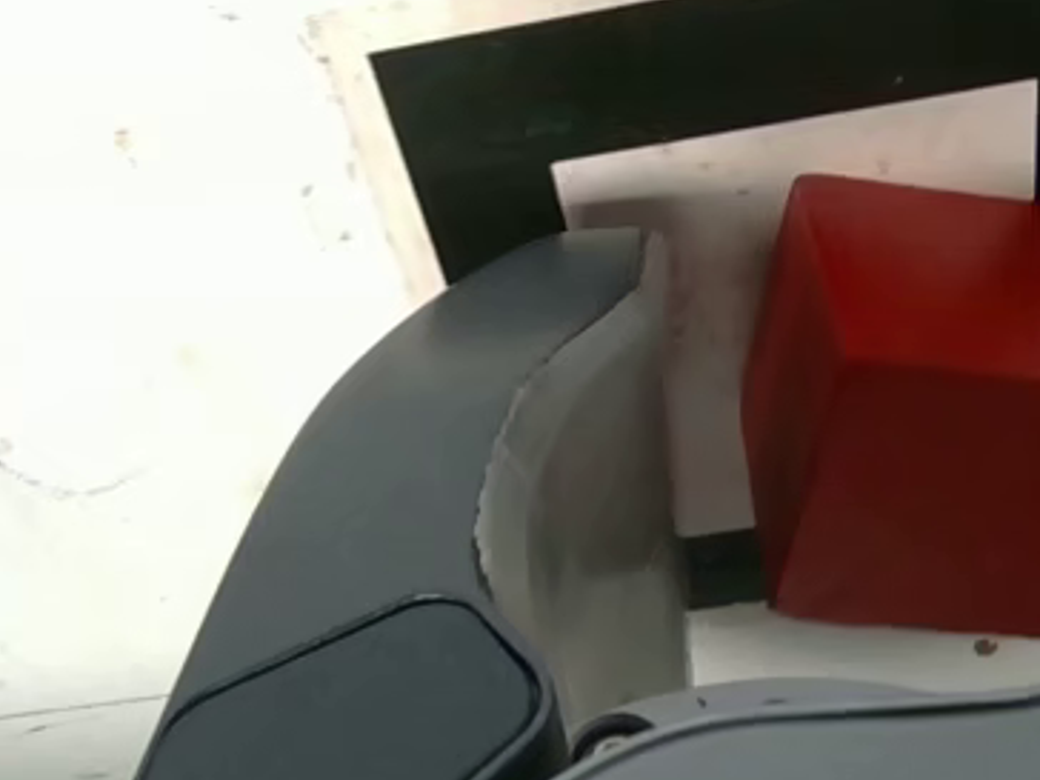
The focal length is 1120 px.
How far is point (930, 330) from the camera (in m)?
0.119
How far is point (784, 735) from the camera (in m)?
0.060
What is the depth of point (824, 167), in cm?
14.3
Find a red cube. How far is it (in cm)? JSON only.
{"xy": [978, 407], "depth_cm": 11.6}
